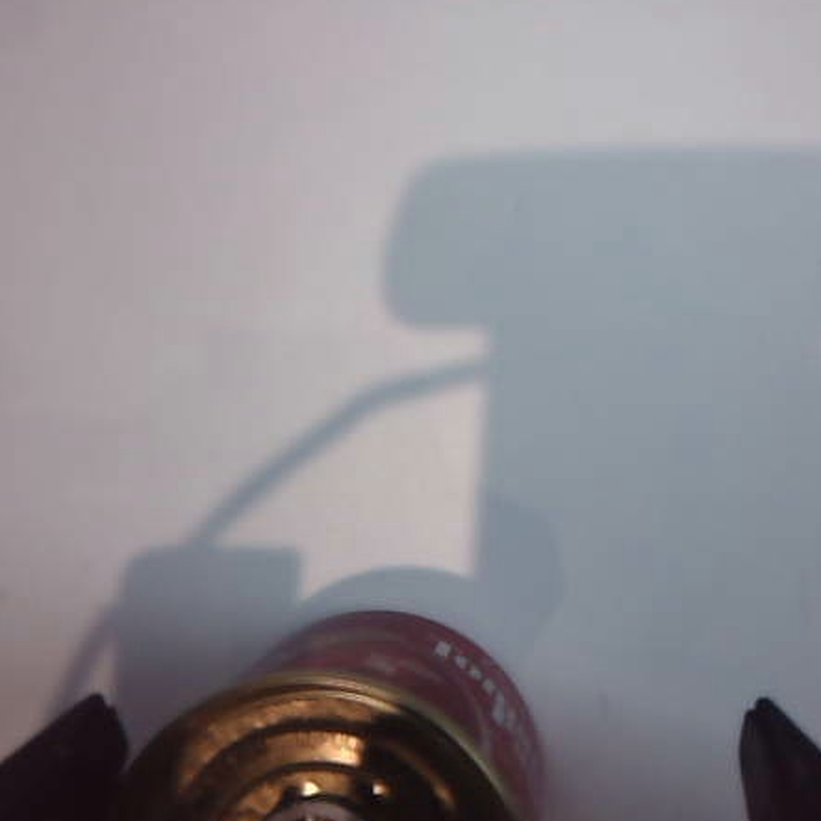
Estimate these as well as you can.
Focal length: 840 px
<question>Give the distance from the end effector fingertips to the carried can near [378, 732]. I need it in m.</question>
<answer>0.009m</answer>
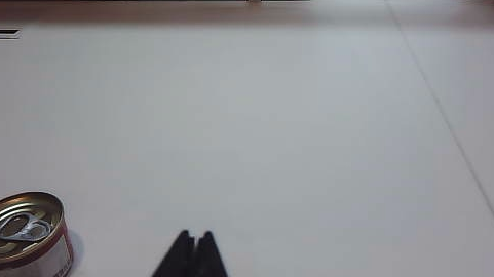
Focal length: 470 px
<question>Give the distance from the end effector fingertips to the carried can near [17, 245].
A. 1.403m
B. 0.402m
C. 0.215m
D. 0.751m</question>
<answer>C</answer>
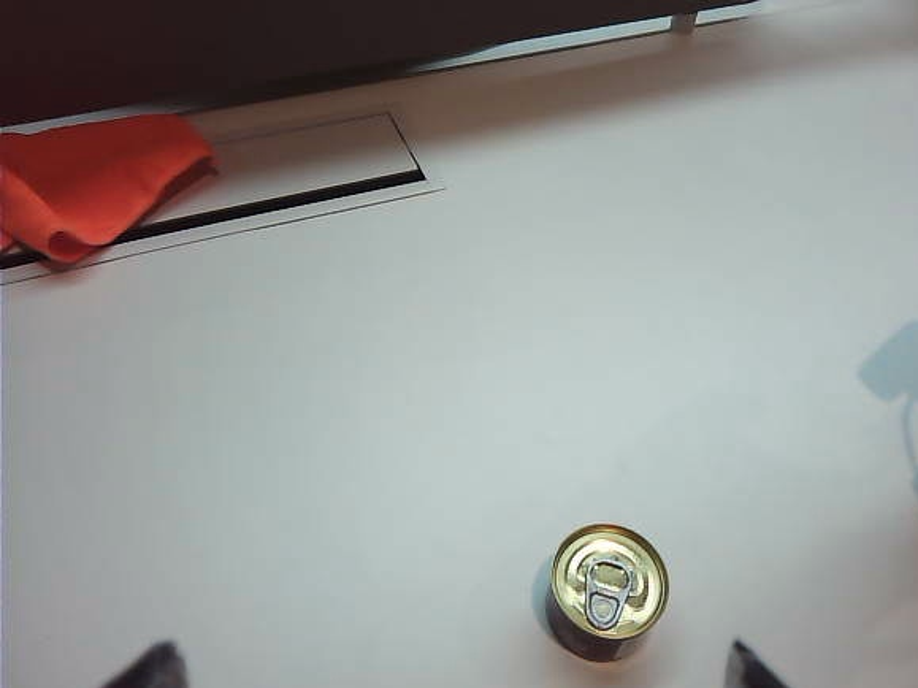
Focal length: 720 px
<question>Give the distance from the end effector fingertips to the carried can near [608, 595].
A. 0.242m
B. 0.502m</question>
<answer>A</answer>
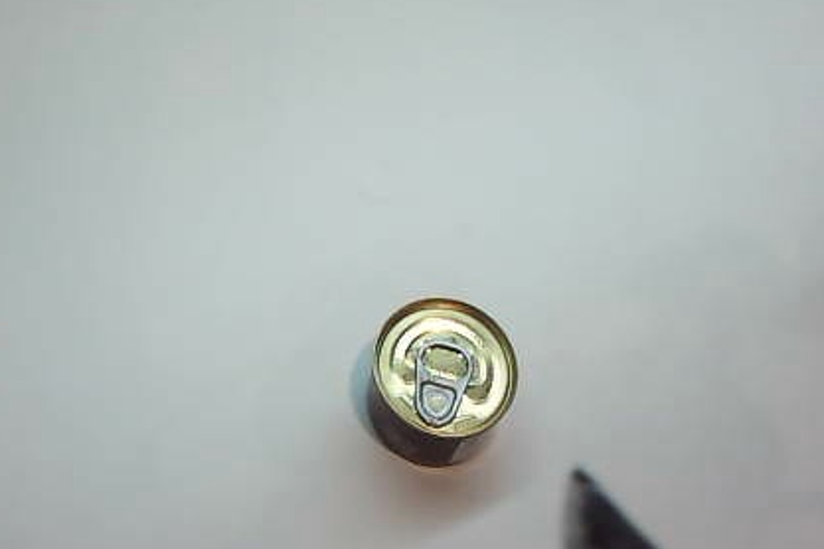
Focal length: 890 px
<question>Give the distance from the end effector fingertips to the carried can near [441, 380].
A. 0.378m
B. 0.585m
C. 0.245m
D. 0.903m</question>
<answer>C</answer>
